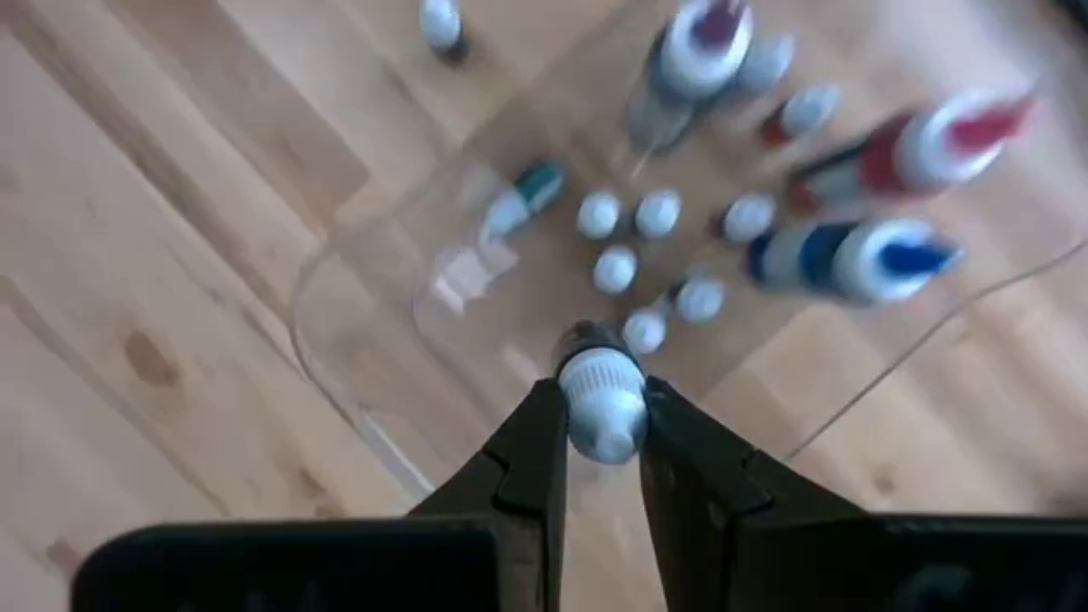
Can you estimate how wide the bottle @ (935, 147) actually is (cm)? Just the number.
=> 3.2
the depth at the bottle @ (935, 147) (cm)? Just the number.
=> 19.0
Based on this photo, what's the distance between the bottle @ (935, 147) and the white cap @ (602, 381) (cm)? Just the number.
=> 16.9
